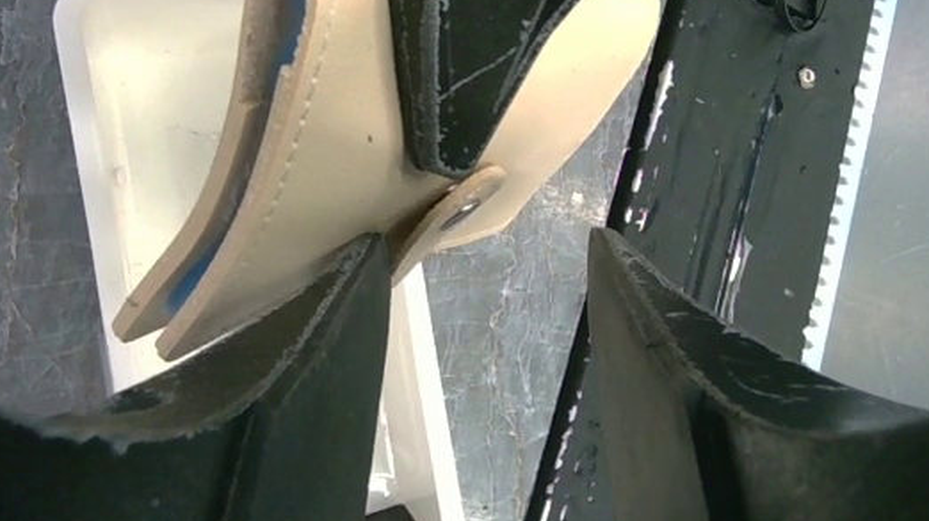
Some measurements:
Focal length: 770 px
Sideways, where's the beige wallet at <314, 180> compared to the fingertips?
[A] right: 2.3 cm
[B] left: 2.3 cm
B
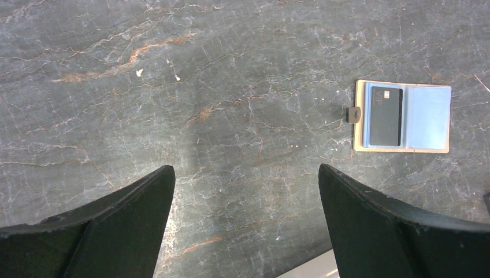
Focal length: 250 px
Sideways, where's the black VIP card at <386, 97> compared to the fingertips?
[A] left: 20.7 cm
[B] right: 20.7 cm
B
